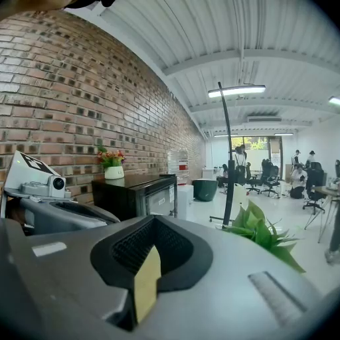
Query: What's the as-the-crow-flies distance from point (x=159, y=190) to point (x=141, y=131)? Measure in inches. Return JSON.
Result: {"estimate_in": 28.3}
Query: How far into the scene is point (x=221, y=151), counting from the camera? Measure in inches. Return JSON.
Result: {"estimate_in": 170.6}
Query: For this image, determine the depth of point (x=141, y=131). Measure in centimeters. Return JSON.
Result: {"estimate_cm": 94.9}
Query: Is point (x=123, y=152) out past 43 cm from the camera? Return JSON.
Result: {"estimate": true}
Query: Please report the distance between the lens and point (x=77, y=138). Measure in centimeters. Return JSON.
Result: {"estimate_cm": 42.0}
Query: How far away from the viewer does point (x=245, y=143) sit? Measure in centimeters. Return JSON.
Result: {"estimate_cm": 419.6}
